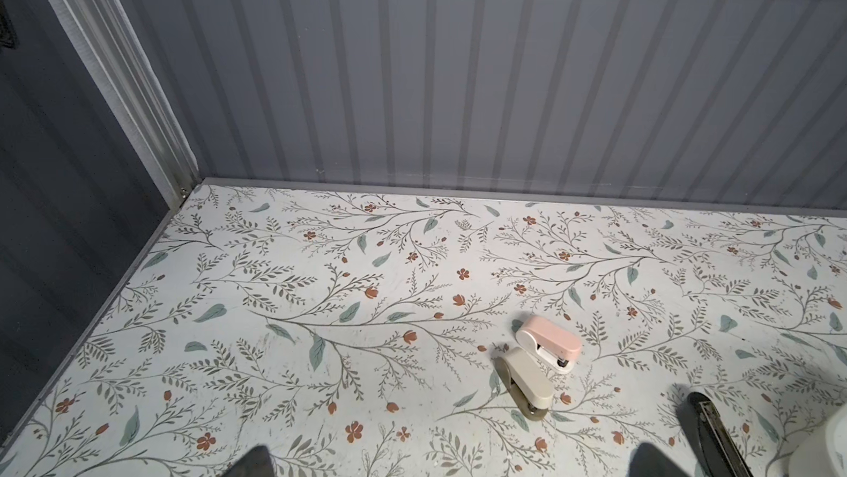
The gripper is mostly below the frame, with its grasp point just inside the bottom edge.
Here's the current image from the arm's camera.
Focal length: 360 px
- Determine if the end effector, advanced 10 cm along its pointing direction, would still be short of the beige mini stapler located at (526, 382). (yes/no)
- yes
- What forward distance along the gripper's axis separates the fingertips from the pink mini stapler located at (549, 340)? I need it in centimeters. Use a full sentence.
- The gripper's remaining advance to be level with the pink mini stapler located at (549, 340) is 23.5 cm.
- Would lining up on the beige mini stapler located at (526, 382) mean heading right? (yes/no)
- yes
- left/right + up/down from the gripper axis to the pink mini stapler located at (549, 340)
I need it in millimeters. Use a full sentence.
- It's 105 mm right and 150 mm down in the gripper's frame.
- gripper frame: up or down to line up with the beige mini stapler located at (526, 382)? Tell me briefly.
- Shift down.
